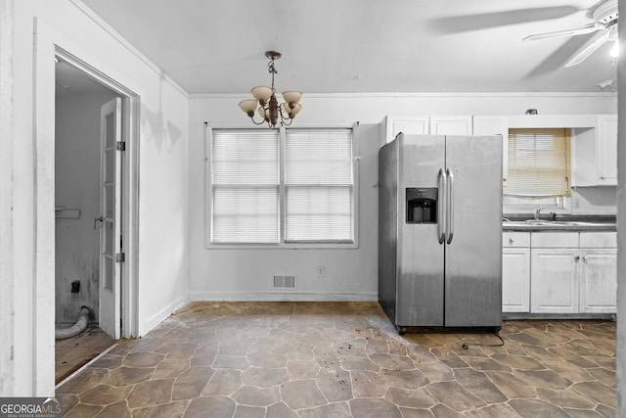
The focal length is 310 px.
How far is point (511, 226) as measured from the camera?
3.20 meters

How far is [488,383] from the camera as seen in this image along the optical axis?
2172mm

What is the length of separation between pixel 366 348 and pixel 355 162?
2.17 meters

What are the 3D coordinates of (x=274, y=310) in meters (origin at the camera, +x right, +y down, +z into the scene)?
(-0.45, 1.18, 3.58)

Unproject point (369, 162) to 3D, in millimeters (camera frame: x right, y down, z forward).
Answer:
(712, -594, 3896)

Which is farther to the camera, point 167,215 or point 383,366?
point 167,215

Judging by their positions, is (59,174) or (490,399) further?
(59,174)

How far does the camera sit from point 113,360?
96.5 inches

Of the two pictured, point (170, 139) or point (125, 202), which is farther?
point (170, 139)

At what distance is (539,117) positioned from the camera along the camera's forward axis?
11.6 ft

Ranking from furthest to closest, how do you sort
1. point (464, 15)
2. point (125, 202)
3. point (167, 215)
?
point (167, 215) → point (125, 202) → point (464, 15)

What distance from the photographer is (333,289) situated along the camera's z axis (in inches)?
153

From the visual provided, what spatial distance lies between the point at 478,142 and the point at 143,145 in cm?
317

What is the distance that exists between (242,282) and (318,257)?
1020 mm

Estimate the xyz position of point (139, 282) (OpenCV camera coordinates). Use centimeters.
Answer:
(-161, 68, 285)

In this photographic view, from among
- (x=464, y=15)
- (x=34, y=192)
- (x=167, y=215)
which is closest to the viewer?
(x=34, y=192)

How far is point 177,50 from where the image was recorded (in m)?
2.79

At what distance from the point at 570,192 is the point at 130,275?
16.4 ft

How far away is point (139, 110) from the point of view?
285 centimetres

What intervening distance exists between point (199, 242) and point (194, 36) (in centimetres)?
236

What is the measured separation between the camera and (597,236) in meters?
3.20

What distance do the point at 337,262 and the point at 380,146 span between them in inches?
61.6

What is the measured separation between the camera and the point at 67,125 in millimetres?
3504
